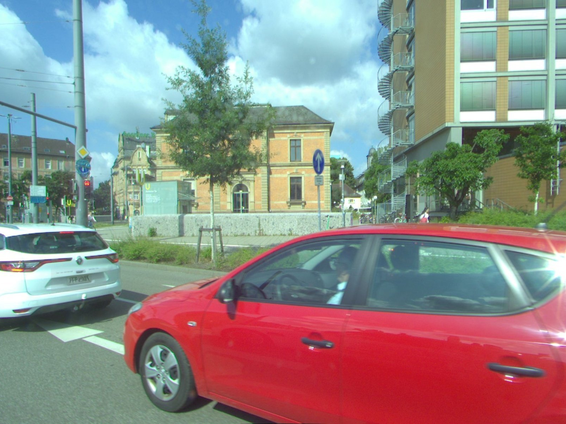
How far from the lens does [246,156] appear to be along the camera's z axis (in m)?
9.58

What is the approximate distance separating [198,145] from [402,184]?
29976 mm

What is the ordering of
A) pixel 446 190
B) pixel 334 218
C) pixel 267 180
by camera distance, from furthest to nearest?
pixel 267 180
pixel 446 190
pixel 334 218

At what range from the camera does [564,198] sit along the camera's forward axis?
67.2 ft

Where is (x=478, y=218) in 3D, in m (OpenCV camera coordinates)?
(9.64, 0.32, 17.20)

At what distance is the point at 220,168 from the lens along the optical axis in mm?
9955

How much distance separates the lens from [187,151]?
10640 mm

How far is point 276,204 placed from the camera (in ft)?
129

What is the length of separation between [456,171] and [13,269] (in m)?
23.5

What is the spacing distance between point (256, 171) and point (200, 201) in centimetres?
3140

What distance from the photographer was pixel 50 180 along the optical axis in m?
77.1

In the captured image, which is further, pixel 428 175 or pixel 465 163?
pixel 428 175

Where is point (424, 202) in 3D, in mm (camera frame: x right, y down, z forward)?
(13122, -812, 32273)

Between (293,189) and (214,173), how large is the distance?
33.6m

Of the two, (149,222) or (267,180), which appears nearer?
(149,222)

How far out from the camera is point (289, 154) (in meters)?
39.3

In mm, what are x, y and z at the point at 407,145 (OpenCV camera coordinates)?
(12590, -6453, 35319)

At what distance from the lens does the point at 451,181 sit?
2268cm

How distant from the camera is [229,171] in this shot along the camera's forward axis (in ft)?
34.6

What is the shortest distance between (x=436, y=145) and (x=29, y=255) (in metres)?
30.2

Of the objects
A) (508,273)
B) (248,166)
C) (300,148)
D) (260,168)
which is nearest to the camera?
(508,273)

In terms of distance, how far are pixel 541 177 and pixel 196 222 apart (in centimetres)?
1819

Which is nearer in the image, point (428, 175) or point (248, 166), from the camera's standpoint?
point (248, 166)
